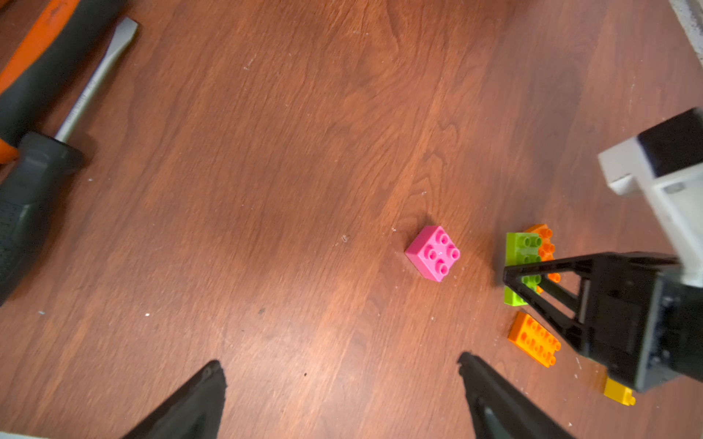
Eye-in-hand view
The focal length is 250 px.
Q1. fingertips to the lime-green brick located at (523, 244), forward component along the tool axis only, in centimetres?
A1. 14.6

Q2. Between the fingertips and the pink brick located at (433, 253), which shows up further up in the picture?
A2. the pink brick located at (433, 253)

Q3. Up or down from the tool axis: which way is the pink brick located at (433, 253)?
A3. down

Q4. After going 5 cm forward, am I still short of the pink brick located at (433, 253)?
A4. yes

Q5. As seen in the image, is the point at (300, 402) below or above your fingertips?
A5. below

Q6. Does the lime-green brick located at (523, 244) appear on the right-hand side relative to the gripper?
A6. yes

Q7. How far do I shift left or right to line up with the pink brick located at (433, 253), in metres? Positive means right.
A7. +0.072

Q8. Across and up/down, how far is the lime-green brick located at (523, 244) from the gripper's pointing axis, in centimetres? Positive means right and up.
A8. +17.5, -3.6

